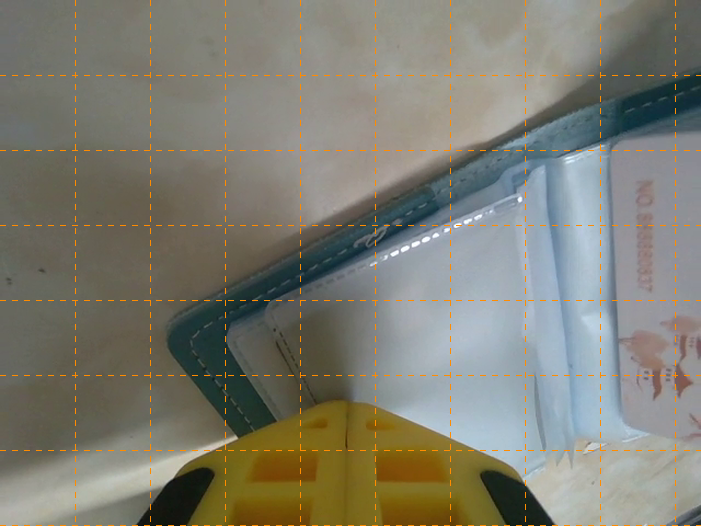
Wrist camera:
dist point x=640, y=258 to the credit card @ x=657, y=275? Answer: 0.005 m
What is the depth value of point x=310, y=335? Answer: 0.085 m
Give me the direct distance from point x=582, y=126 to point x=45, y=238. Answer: 0.101 m
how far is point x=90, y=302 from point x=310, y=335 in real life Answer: 0.039 m
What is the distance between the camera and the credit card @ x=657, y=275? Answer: 0.084 m
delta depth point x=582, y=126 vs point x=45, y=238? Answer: 0.023 m
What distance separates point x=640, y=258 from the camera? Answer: 0.085 m
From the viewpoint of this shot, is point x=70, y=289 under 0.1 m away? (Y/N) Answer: Y
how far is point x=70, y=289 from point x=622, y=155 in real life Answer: 0.101 m
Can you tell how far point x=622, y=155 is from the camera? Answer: 0.080 m
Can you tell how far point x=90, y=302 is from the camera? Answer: 0.072 m
